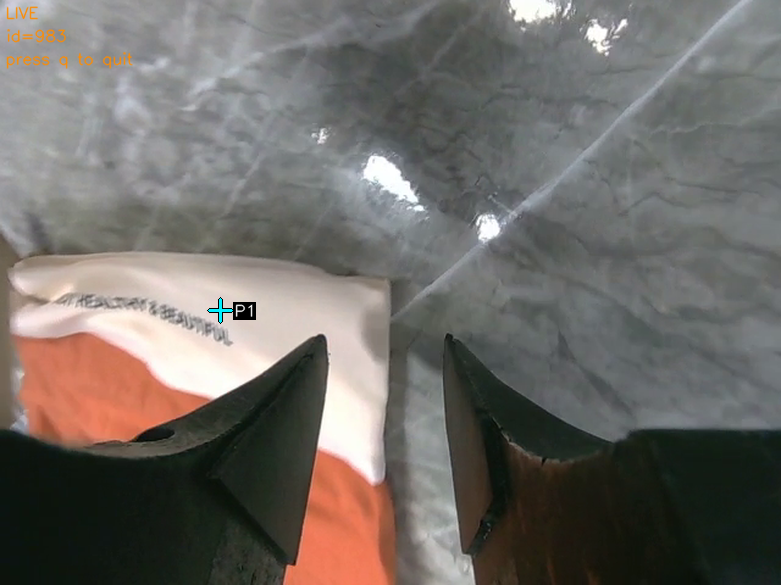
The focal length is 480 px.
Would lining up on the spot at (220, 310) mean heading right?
no
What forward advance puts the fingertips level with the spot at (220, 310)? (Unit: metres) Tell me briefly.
Depth-wise, along the approach, the spot at (220, 310) lies in front of the fingers by 0.039m.
